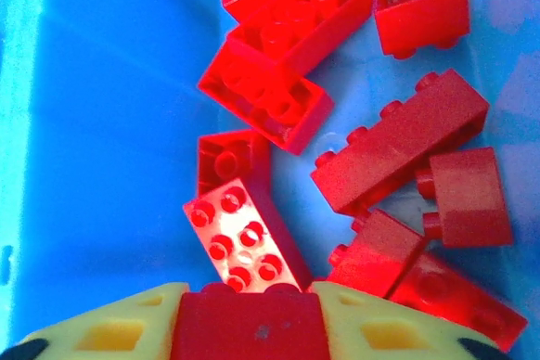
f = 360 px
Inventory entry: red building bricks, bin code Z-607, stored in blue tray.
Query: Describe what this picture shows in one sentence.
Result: A gripper with yellow fingers holds a red toy brick above a blue surface where more red bricks are scattered.
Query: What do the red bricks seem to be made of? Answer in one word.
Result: Plastic
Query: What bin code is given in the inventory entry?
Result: The bin code is Z-607.
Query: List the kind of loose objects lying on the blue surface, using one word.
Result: Bricks
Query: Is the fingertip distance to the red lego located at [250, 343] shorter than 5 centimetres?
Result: Yes
